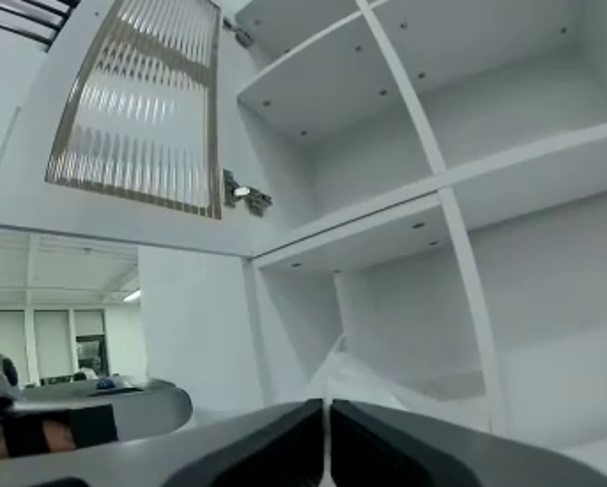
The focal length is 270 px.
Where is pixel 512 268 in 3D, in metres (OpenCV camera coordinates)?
(0.374, 0.036, 0.398)

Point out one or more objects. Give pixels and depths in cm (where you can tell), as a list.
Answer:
- wrap (358,371)
- slatted door (133,105): 30.7 cm

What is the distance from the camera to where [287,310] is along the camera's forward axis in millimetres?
411

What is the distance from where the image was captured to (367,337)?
20.65 inches

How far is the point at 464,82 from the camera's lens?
0.481 m

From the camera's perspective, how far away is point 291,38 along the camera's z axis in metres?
0.672

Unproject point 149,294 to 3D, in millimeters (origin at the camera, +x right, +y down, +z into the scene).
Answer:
(-790, 246, 1263)

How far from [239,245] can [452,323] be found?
1.287ft

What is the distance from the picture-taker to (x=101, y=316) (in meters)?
5.424

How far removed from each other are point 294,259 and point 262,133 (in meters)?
0.304

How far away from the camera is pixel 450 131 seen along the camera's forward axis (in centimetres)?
49.1

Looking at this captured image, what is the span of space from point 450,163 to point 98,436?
0.915 meters

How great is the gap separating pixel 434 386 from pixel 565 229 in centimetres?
38.2

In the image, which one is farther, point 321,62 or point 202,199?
point 321,62

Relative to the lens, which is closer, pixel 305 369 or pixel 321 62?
pixel 305 369

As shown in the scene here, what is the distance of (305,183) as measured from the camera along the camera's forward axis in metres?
0.629

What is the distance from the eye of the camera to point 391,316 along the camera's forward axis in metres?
0.502

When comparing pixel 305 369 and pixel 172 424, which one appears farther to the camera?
pixel 172 424
